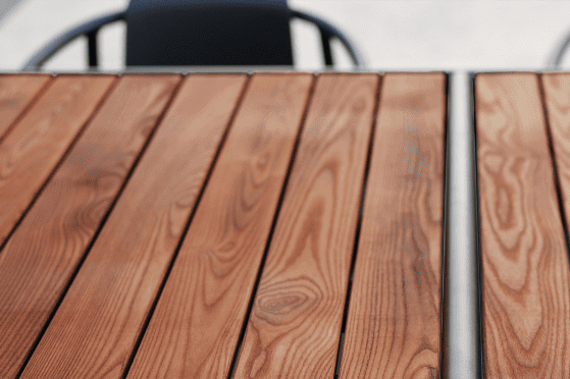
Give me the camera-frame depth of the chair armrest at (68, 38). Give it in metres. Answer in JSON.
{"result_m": 2.51}
